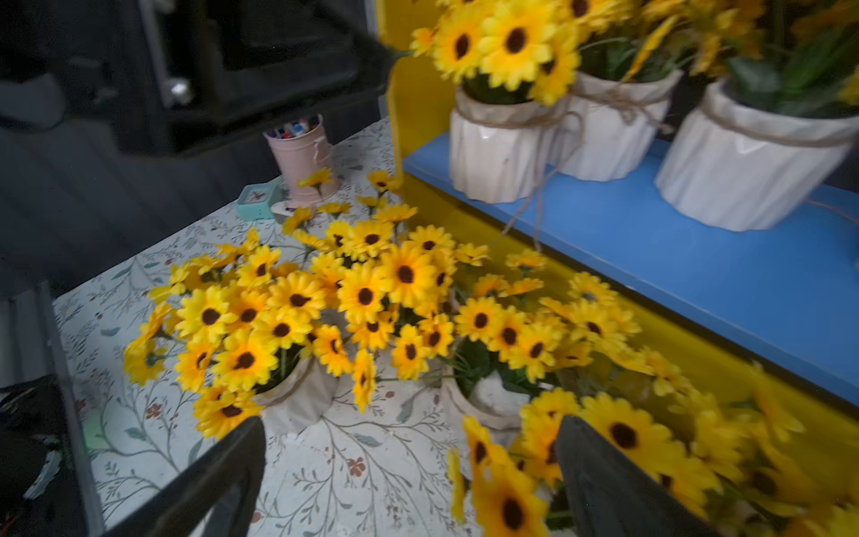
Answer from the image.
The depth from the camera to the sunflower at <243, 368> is 196 millimeters.
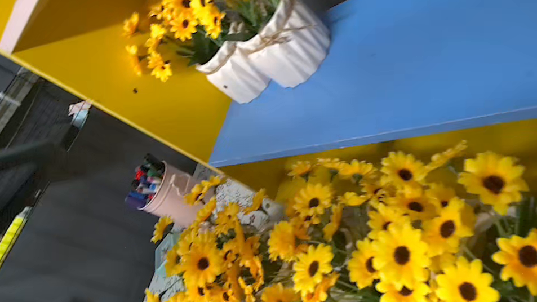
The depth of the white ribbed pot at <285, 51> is 438 millimeters.
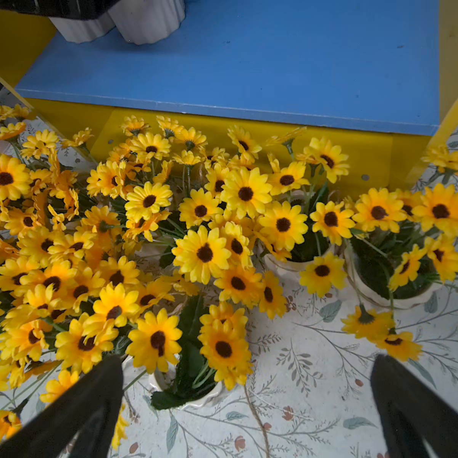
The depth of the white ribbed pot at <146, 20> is 306 millimeters.
